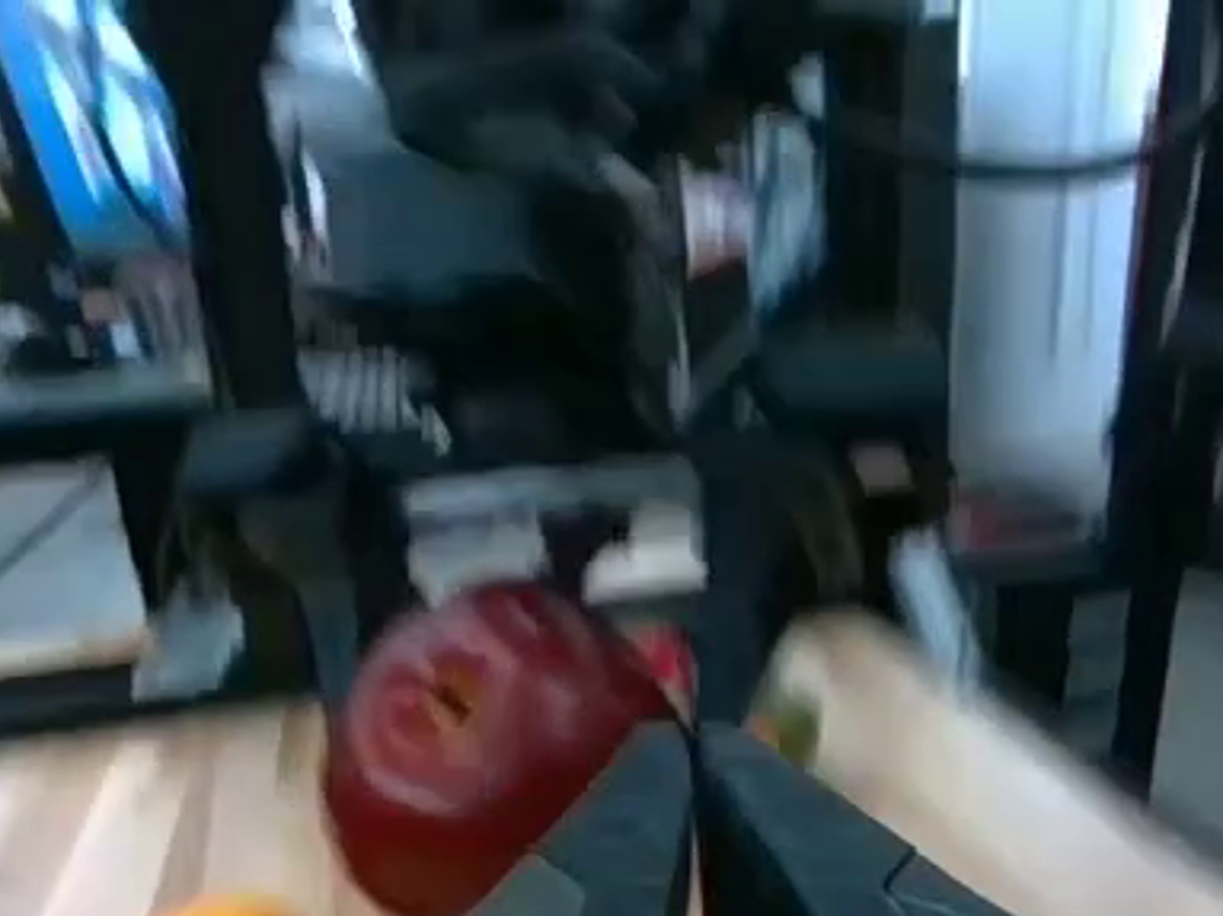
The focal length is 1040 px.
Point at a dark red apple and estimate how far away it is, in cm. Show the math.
Location: (506, 690)
Edges: (341, 853), (589, 614)
Span in pixels = √((589 − 341)² + (853 − 614)²) = 344 px
True span ≈ 6.7 cm
Distance from the camera = focal length × true span ÷ span in pixels = 1040 × 6.7 ÷ 344 = 20.3 cm
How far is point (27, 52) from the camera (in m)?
0.763
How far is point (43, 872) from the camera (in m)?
0.453
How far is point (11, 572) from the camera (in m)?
3.409
